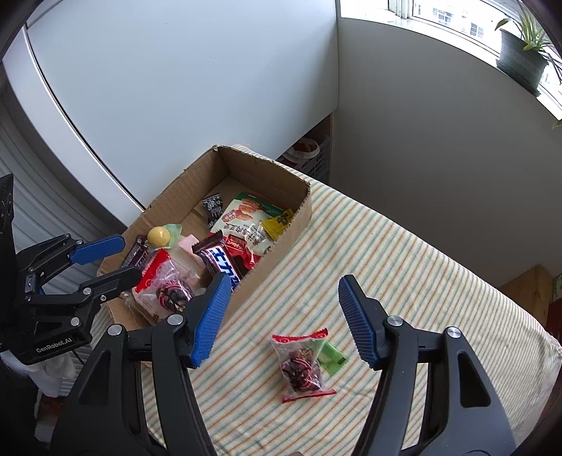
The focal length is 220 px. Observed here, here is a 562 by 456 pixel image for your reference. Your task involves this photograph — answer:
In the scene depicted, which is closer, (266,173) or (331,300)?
(331,300)

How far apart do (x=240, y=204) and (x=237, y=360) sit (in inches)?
7.37

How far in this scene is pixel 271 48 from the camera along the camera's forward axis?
308 mm

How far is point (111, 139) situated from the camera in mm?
202

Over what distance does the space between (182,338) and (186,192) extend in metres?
0.254

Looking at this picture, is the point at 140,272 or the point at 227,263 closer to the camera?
the point at 140,272

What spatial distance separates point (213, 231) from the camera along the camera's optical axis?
0.245 metres

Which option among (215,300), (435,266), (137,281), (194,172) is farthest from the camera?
(194,172)

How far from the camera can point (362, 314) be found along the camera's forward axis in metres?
0.082

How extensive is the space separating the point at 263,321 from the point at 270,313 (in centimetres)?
1.3

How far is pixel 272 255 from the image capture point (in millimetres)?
208

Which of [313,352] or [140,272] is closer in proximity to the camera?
[140,272]

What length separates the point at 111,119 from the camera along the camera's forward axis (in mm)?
187

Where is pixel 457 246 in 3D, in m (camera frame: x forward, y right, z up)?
(0.644, 0.690, -0.079)

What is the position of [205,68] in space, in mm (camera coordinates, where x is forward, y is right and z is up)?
(250, -116, 242)

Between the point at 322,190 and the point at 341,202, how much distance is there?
0.103 feet

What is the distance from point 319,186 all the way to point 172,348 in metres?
0.273

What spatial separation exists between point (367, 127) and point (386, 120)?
3.05 inches

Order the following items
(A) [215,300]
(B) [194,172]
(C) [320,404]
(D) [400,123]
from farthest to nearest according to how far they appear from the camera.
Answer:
(D) [400,123] > (B) [194,172] > (C) [320,404] > (A) [215,300]

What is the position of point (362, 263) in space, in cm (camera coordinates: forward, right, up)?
(23.5, 9.4, -4.1)

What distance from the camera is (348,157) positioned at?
75.6 cm

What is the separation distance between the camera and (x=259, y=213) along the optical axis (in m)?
0.263

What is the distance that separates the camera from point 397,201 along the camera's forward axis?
740 millimetres
